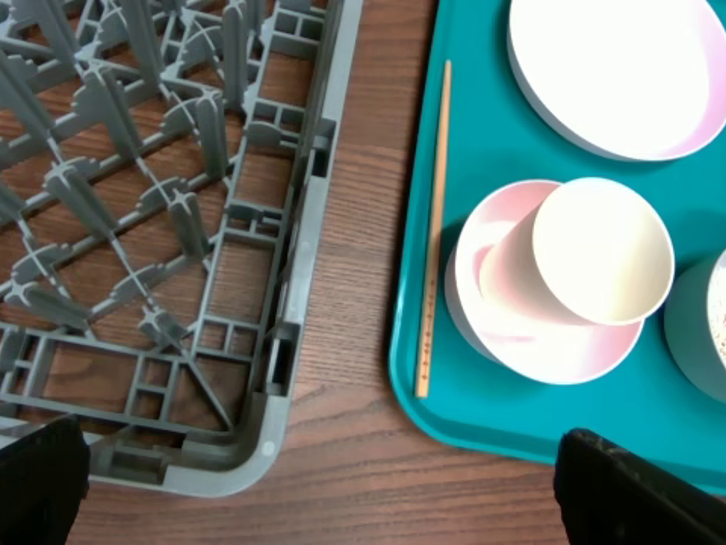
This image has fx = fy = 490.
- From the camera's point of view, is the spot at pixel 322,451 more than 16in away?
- no
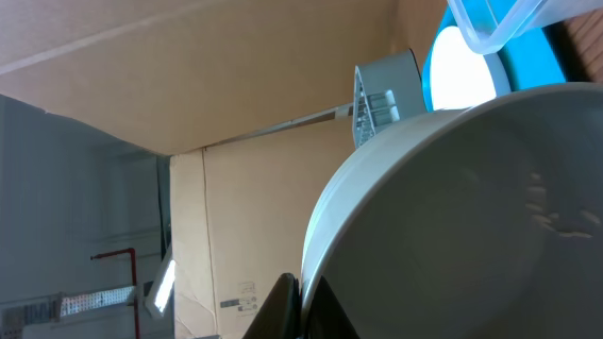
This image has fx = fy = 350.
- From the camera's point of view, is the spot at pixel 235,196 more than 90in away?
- no
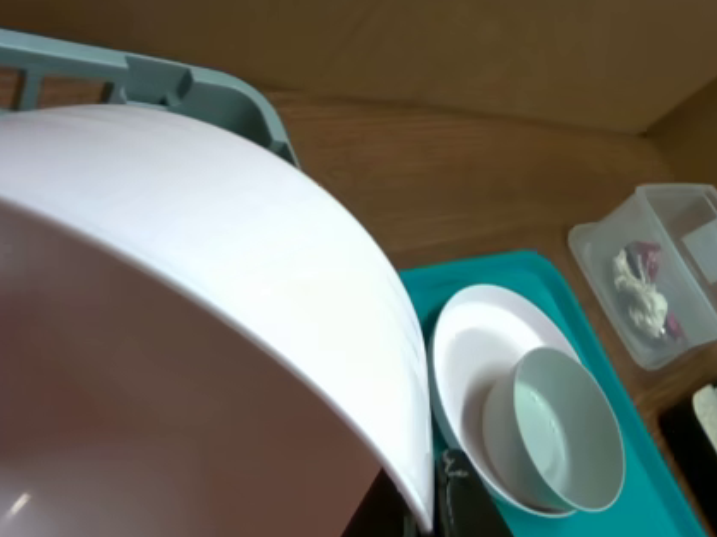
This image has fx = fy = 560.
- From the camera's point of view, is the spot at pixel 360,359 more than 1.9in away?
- yes
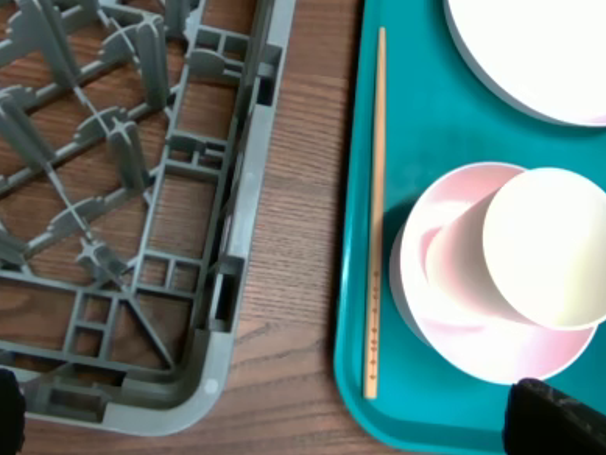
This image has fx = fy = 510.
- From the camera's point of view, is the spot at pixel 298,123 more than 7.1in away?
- yes
